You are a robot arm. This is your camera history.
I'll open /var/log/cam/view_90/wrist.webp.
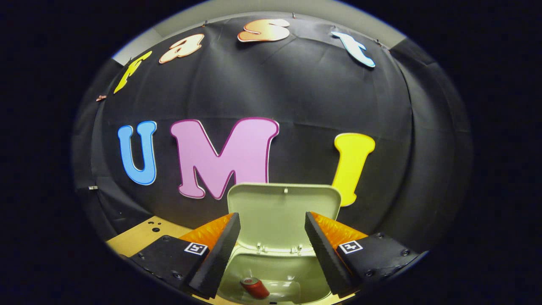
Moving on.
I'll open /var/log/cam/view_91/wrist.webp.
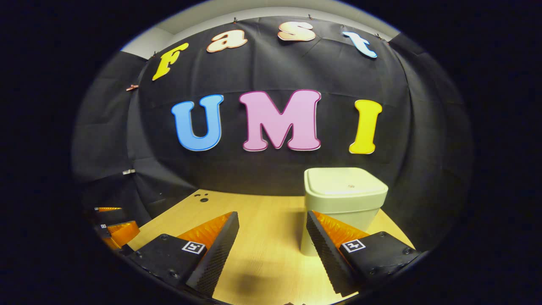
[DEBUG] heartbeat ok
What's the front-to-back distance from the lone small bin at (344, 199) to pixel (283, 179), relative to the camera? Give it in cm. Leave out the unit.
46.8
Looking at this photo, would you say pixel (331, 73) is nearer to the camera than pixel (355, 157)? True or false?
true
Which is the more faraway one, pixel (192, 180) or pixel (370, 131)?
pixel (192, 180)
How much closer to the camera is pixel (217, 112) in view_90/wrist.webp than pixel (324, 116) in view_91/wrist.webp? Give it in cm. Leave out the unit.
18.5
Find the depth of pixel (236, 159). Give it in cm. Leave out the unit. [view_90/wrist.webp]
37.9
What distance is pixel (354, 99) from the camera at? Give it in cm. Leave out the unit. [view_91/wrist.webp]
48.1
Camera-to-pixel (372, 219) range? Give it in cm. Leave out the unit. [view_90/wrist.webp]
44.5
